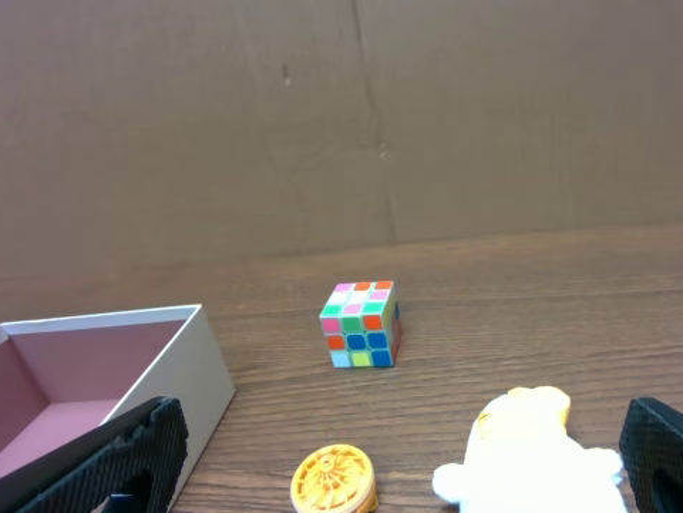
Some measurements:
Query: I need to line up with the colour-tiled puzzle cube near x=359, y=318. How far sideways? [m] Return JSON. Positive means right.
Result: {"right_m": -0.034}
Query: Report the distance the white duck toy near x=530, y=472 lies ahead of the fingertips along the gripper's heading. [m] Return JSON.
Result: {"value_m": 0.080}
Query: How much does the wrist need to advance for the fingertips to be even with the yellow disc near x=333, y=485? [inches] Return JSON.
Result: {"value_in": 4.8}
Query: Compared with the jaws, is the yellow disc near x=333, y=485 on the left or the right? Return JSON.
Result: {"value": "left"}
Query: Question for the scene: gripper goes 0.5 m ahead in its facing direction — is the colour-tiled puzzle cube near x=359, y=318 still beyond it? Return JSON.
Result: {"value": false}
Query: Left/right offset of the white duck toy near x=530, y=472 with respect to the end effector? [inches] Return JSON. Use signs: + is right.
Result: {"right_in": 2.4}
